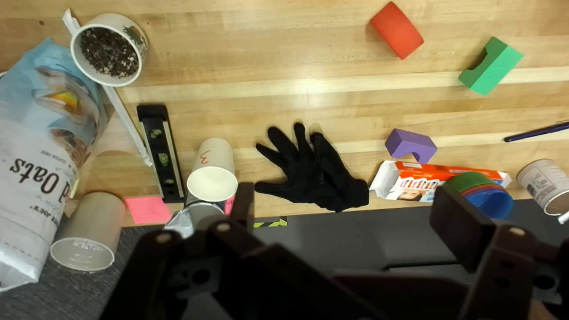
Estimate the width of the white paper cup: is it below 16 cm?
Yes
Does the purple arch block near x=411, y=143 need moving right or left to be centred horizontally in the frame?
left
Which way, left or right, should the white paper cup be dragged across the image to reach the black glove?
right
